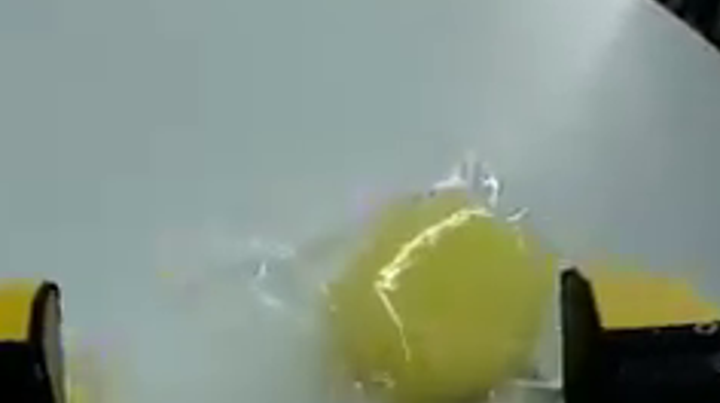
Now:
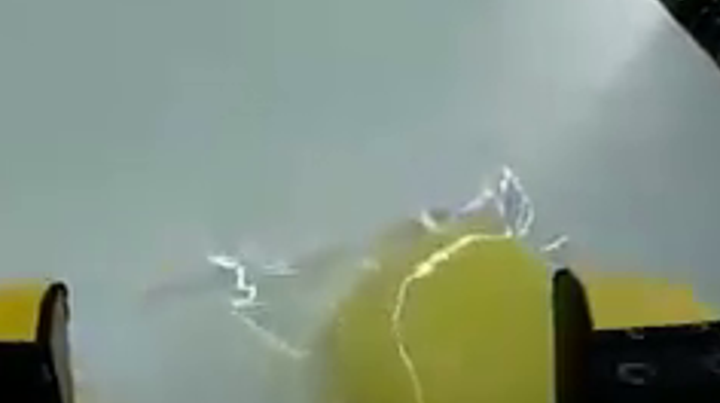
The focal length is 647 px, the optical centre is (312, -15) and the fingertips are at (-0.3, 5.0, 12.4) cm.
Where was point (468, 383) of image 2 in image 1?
[456, 338]
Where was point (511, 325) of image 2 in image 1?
[494, 284]
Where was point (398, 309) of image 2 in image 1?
[389, 279]
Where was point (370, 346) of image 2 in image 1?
[363, 312]
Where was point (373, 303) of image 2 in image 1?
[367, 276]
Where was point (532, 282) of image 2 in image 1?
[506, 247]
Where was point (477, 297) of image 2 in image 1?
[462, 265]
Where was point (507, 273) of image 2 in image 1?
[482, 241]
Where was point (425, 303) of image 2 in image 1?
[414, 272]
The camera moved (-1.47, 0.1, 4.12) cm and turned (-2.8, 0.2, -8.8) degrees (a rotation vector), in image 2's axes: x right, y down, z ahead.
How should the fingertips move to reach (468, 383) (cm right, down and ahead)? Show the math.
In image 1: (456, 338)
Lens distortion: too large to triangulate
Estimated depth ~ 15.3 cm
Right of the camera ~ 4.4 cm
Down from the camera ~ 11.2 cm
Offset = (right, down, depth) - fingertips = (4.4, 11.2, 15.3) - (-0.3, 5.0, 12.4) = (4.7, 6.2, 2.9) cm
If I closed now, would that point be between the fingertips? no
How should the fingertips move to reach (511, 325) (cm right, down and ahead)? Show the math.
In image 1: (494, 284)
Lens distortion: too large to triangulate
Estimated depth ~ 17.3 cm
Right of the camera ~ 6.1 cm
Down from the camera ~ 10.5 cm
Offset = (right, down, depth) - fingertips = (6.1, 10.5, 17.3) - (-0.3, 5.0, 12.4) = (6.4, 5.5, 4.9) cm
If I closed now, would that point be between the fingertips? no
